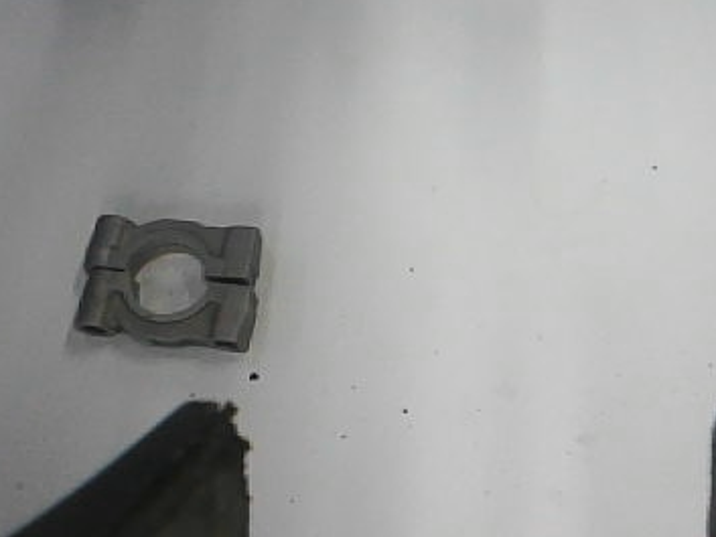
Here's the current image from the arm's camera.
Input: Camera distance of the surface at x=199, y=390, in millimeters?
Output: 317 millimeters
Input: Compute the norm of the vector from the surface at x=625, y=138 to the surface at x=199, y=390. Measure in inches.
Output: 6.6 inches
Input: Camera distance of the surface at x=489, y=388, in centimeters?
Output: 31.1 centimeters
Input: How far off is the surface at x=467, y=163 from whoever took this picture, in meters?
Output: 0.345 meters
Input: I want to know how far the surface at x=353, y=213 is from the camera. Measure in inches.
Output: 13.3 inches
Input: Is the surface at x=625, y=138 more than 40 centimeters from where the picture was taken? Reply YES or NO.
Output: NO
